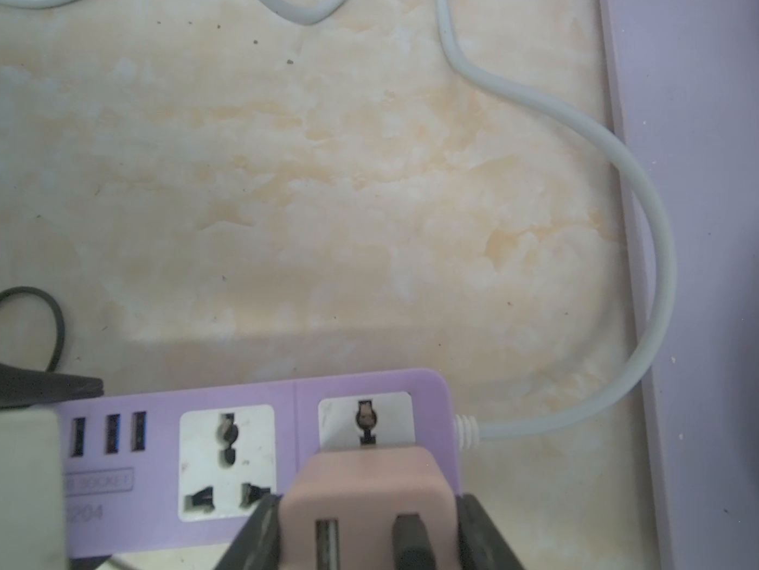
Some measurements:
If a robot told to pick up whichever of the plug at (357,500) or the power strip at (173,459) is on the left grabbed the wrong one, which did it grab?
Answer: The plug.
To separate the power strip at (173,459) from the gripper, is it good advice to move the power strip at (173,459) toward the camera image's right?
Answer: No.
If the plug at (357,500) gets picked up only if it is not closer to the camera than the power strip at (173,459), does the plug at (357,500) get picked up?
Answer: No.
